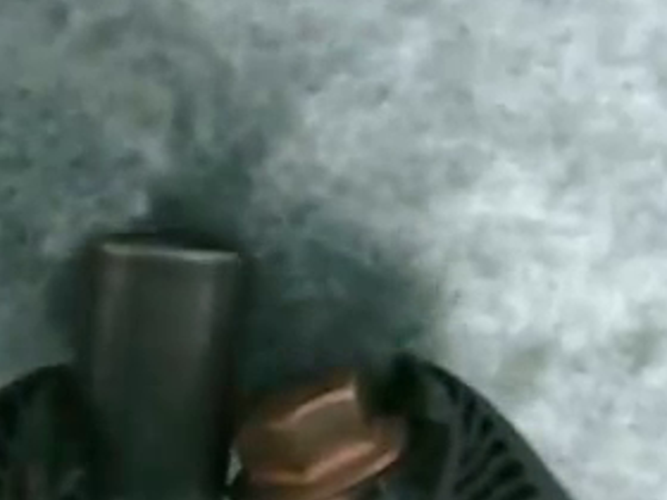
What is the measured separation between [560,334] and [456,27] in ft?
0.115

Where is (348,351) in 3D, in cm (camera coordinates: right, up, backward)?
(0.2, -1.1, -11.8)

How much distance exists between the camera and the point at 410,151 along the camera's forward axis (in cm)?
11.8

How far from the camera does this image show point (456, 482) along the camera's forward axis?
10.2 centimetres

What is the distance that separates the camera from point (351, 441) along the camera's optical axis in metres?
0.107

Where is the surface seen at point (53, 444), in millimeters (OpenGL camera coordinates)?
(-28, -19, -106)

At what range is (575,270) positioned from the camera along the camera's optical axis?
11.9 centimetres

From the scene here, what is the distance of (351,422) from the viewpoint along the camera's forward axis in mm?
107

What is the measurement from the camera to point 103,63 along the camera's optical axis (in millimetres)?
115

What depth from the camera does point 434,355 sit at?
0.391ft

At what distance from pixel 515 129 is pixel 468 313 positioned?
0.067 ft

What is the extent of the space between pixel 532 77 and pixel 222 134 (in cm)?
3.4

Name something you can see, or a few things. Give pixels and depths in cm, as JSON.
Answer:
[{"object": "copper bolt", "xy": [325, 453], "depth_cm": 10.7}, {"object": "black sleeve", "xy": [156, 405], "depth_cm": 10.5}]

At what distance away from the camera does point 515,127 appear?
118 millimetres

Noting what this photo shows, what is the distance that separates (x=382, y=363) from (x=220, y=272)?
0.024 metres
